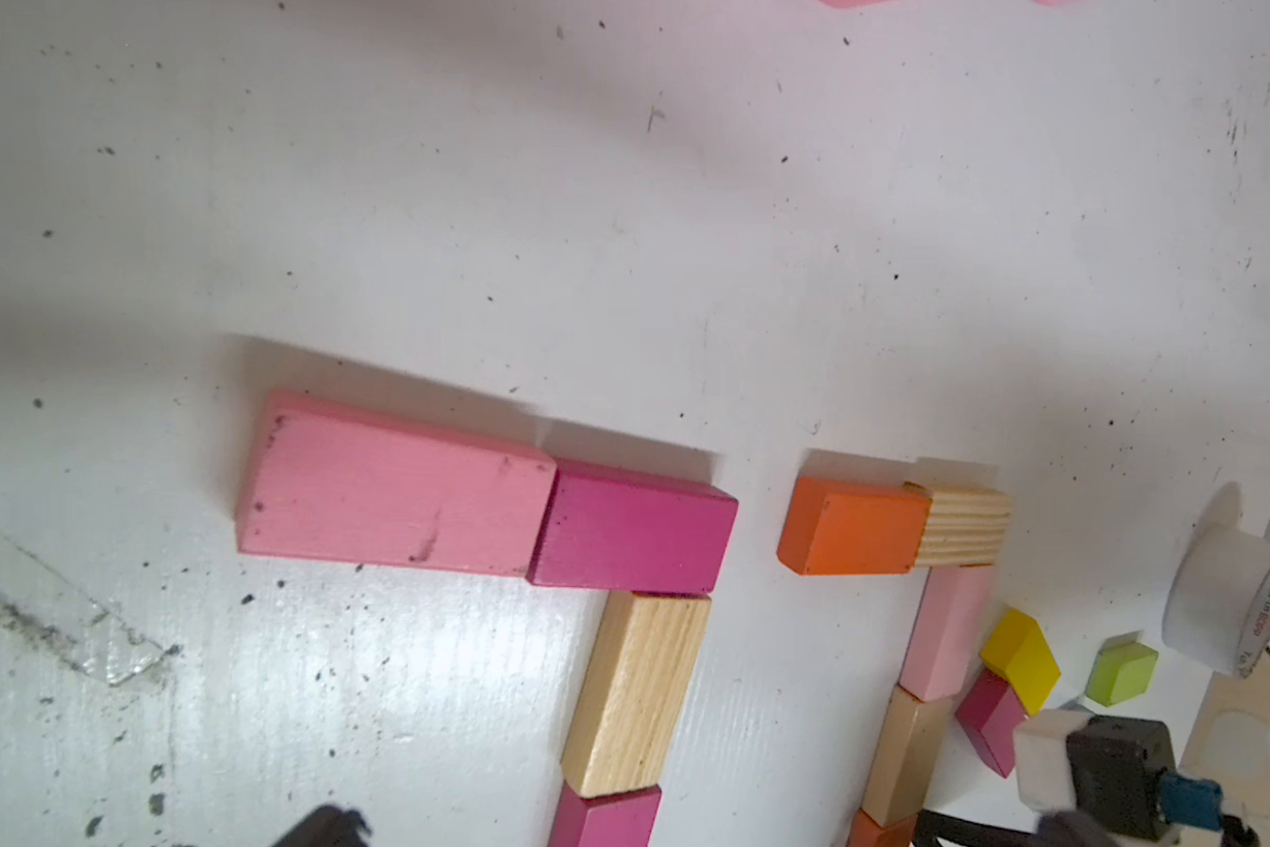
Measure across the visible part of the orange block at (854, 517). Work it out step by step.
Actual span ≈ 3.1 cm
Endpoints: (849, 574), (858, 483)
Span in the image = √((858 − 849)² + (574 − 483)²) = 91 px
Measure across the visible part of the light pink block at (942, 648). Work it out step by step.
Actual span ≈ 5.9 cm
Endpoints: (927, 701), (966, 566)
Span in the image = √((966 − 927)² + (701 − 566)²) = 141 px
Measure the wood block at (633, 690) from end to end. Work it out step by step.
Actual span ≈ 6.0 cm
Endpoints: (604, 794), (661, 596)
Span in the image = √((661 − 604)² + (794 − 596)²) = 206 px
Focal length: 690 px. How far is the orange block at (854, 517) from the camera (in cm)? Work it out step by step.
Depth = focal length × actual span / span in the image = 690 × 3.1 / 91 = 23.5 cm
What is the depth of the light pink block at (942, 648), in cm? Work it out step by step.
Depth = focal length × actual span / span in the image = 690 × 5.9 / 141 = 28.9 cm
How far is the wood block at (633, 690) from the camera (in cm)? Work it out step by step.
Depth = focal length × actual span / span in the image = 690 × 6.0 / 206 = 20.1 cm
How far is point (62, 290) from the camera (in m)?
0.119
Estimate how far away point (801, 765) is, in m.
0.287
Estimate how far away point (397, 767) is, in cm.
18.0
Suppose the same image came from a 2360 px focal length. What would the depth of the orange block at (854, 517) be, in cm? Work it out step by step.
Depth = focal length × actual span / span in the image = 2360 × 3.1 / 91 = 80.4 cm
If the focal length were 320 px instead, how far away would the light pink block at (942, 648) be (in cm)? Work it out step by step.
Depth = focal length × actual span / span in the image = 320 × 5.9 / 141 = 13.4 cm
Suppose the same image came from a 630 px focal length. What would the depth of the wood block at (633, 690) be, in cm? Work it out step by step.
Depth = focal length × actual span / span in the image = 630 × 6.0 / 206 = 18.3 cm
